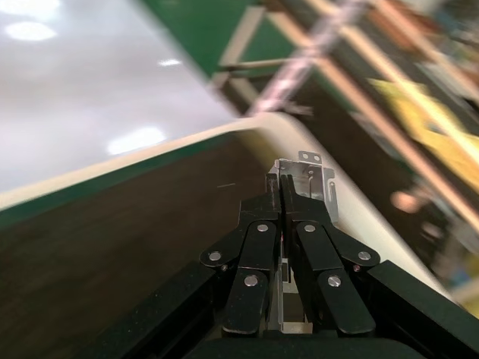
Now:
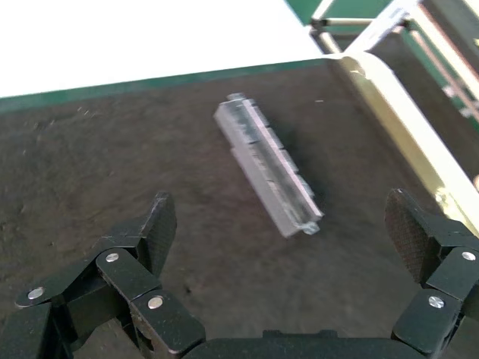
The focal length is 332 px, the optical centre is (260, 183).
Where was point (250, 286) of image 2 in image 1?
out of view
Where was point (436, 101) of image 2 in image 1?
[346, 130]
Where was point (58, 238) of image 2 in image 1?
out of view
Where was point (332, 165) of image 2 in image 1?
hidden
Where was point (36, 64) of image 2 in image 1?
out of view
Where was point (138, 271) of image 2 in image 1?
on the gripper
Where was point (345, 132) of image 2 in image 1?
hidden
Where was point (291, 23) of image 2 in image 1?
[195, 87]
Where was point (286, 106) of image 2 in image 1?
[191, 201]
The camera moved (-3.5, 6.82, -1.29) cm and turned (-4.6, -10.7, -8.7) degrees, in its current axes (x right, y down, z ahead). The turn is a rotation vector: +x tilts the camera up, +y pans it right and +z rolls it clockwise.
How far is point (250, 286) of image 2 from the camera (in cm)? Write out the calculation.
In image 1: out of view, so can't triangulate
Depth ≈ 24.7 cm
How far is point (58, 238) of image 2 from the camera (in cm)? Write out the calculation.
In image 1: out of view, so can't triangulate
Depth ≈ 20.3 cm
